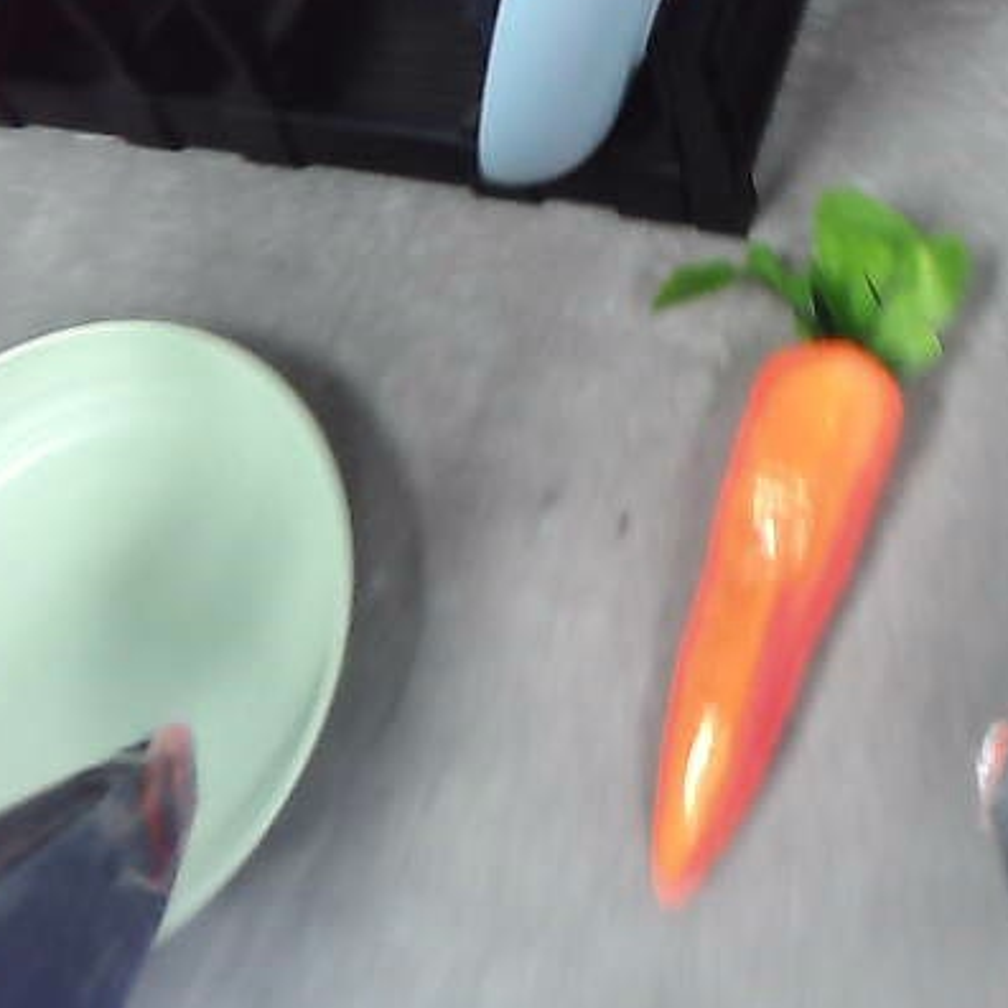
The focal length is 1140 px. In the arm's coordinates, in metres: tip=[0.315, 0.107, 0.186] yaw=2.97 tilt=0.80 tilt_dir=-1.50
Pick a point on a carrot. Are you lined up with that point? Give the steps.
Carrot: at (818, 436)
Going straight down, the gripper lands at: (754, 901)
Offset right in the image ≈ 0.024 m
Offset up in the image ≈ 0.105 m
Image right, in the arm's axes = (cos(yaw), sin(yaw)) = (cos(2.97), sin(2.97)) = (-0.985, 0.171)
Image up, in the arm's axes = (-sin(yaw), cos(yaw)) = (-0.171, -0.985)
Move = offset right × image right + offset up × image up = 0.024 × (-0.985, 0.171) + 0.105 × (-0.171, -0.985) = (-0.042, -0.099) m
Target = tip + move = (0.315, 0.107) + (-0.042, -0.099) = (0.273, 0.008) m
Distance to move = √((-0.042)² + (-0.099)²) = 0.108 m
Lined up (within 0.02 m)? 0.108 ≥ 0.02, so no
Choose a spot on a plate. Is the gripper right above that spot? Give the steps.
Plate: at (95, 551)
Going straight down, the gripper lands at: (754, 901)
Offset right in the image ≈ -0.209 m
Offset up in the image ≈ 0.111 m
Image right, in the arm's axes = (cos(yaw), sin(yaw)) = (cos(2.97), sin(2.97)) = (-0.985, 0.171)
Image up, in the arm's axes = (-sin(yaw), cos(yaw)) = (-0.171, -0.985)
Move = offset right × image right + offset up × image up = -0.209 × (-0.985, 0.171) + 0.111 × (-0.171, -0.985) = (0.187, -0.145) m
Target = tip + move = (0.315, 0.107) + (0.187, -0.145) = (0.502, -0.038) m
Distance to move = √(0.187² + (-0.145)²) = 0.237 m
Lined up (within 0.02 m)? 0.237 ≥ 0.02, so no
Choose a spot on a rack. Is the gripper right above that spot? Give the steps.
Rack: at (268, 44)
Going straight down, the gripper lands at: (754, 901)
Offset right in the image ≈ -0.145 m
Offset up in the image ≈ 0.267 m
Image right, in the arm's axes = (cos(yaw), sin(yaw)) = (cos(2.97), sin(2.97)) = (-0.985, 0.171)
Image up, in the arm's axes = (-sin(yaw), cos(yaw)) = (-0.171, -0.985)
Move = offset right × image right + offset up × image up = -0.145 × (-0.985, 0.171) + 0.267 × (-0.171, -0.985) = (0.097, -0.288) m
Target = tip + move = (0.315, 0.107) + (0.097, -0.288) = (0.412, -0.181) m
Distance to move = √(0.097² + (-0.288)²) = 0.304 m
Lined up (within 0.02 m)? 0.304 ≥ 0.02, so no
